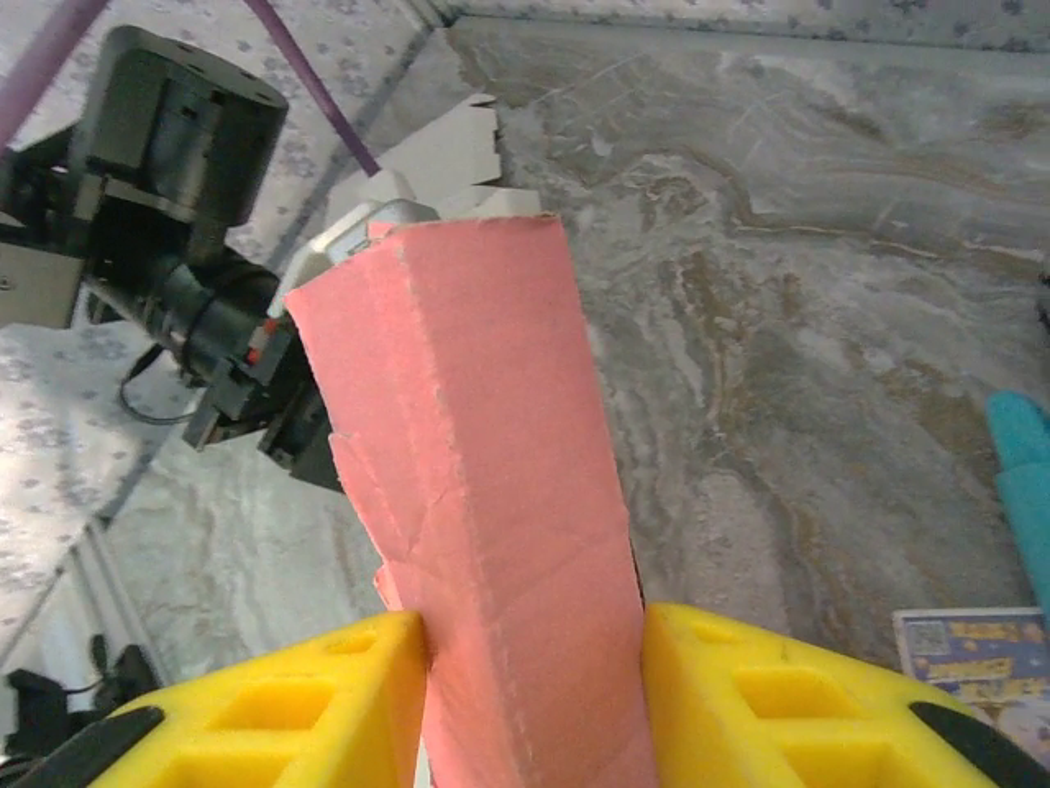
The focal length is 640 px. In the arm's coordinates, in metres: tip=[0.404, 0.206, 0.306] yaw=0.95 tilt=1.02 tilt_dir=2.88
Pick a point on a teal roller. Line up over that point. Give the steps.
Teal roller: pixel (1019, 426)
Where the gripper would land: (534, 637)
Offset right in the picture ≈ 0.109 m
Offset up in the picture ≈ 0.102 m
Picture right, in the arm's axes = (cos(yaw), sin(yaw)) = (cos(0.95), sin(0.95)) = (0.582, 0.813)
Picture up, in the arm's axes = (-sin(yaw), cos(yaw)) = (-0.813, 0.582)
Move = offset right × picture right + offset up × picture up = 0.109 × (0.582, 0.813) + 0.102 × (-0.813, 0.582) = (-0.019, 0.148) m
Target = tip + move = (0.404, 0.206) + (-0.019, 0.148) = (0.385, 0.354) m
Distance to move = √((-0.019)² + 0.148²) = 0.149 m
Lined up to begin with (within 0.02 m)? 0.149 ≥ 0.02, so no
